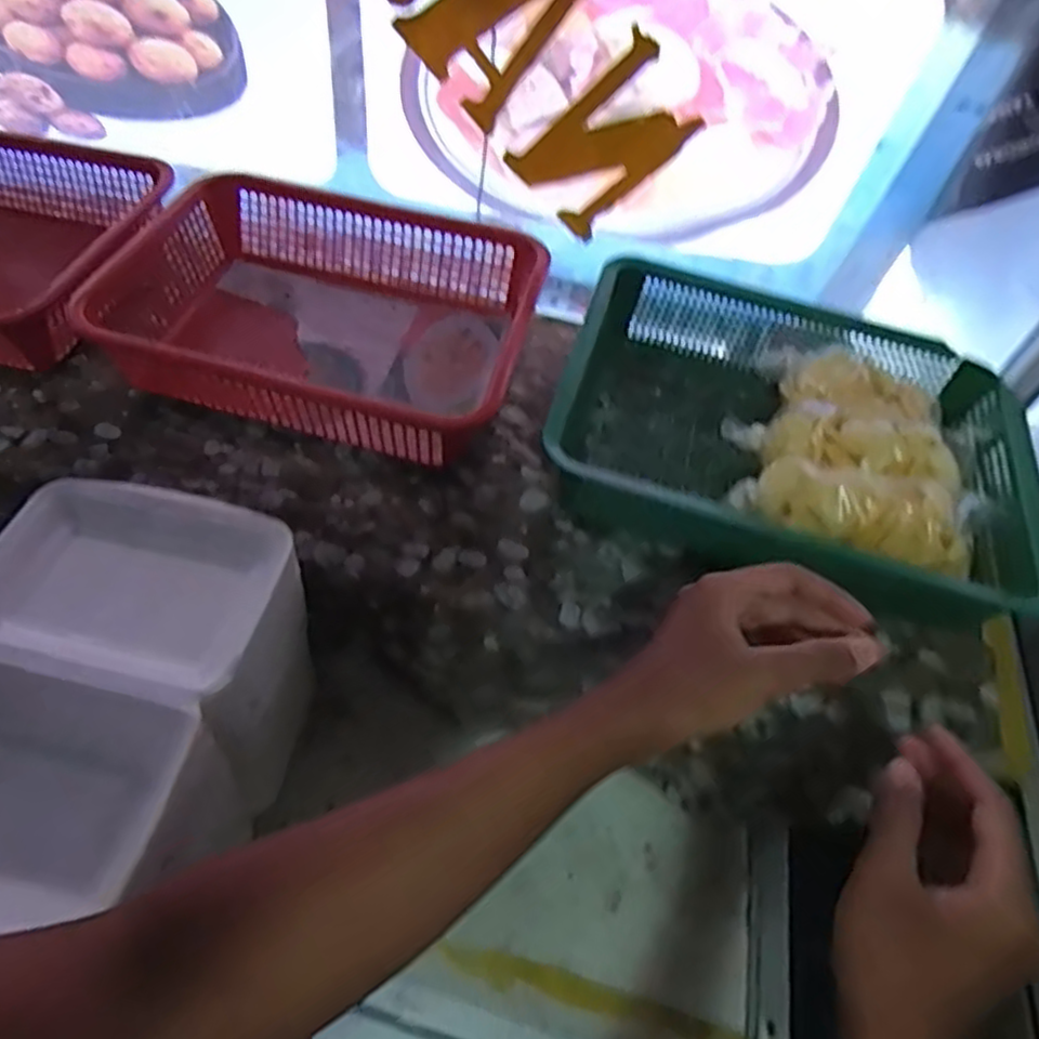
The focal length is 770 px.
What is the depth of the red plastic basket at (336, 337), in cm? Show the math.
Edge pixels: (81, 288), (505, 399)
Actual size ≈ 38.0 cm
Size in pixels = sqrt((505 - 81)^2 + (399 - 288)^2) = 438 px
Distance = focal length * actual size / size in pixels = 770 * 38.0 / 438 = 66.8 cm
